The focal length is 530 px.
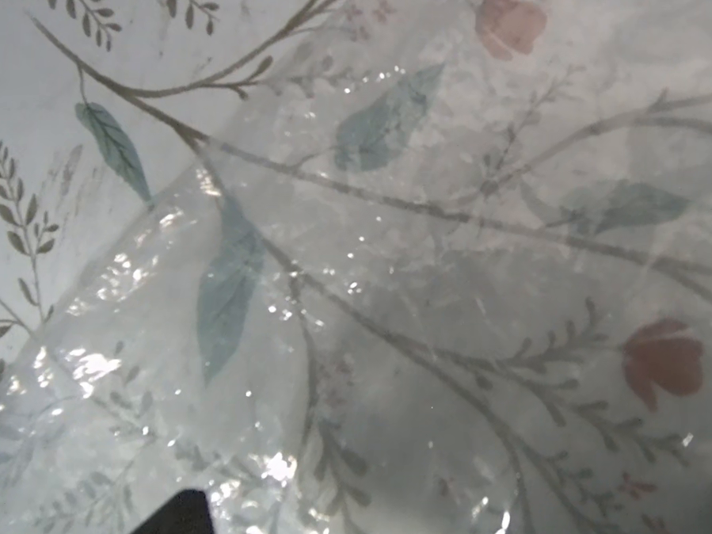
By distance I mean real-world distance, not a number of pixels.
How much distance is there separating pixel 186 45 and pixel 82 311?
0.069 metres

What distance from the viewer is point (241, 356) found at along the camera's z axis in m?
0.135

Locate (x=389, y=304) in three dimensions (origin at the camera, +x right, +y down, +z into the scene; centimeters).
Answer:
(0.8, 0.8, 12.0)

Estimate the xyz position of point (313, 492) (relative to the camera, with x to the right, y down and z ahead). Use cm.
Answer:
(-0.8, 4.6, 12.6)

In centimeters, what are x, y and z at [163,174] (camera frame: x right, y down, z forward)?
(-4.7, -2.3, 14.7)

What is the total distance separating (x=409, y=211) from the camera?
118 millimetres

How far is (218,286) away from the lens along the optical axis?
139mm

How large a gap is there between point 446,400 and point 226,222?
67 millimetres

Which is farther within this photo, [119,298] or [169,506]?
[119,298]

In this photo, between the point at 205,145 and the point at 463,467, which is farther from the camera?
the point at 205,145

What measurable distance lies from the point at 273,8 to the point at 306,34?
1.2 cm

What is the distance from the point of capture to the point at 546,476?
10.4 centimetres

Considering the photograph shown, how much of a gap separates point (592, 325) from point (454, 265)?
3.1 centimetres

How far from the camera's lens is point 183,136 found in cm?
14.5

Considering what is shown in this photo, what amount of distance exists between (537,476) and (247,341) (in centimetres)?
7.1

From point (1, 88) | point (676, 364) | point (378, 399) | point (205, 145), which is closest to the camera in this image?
point (676, 364)

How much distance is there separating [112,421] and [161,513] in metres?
0.060

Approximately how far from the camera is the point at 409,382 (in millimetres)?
117

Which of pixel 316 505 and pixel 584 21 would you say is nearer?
pixel 584 21

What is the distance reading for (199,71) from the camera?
14.3 cm

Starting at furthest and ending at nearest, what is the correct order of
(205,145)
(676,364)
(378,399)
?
(205,145), (378,399), (676,364)

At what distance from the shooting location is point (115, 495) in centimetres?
14.9

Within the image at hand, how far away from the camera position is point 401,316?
11.8 centimetres
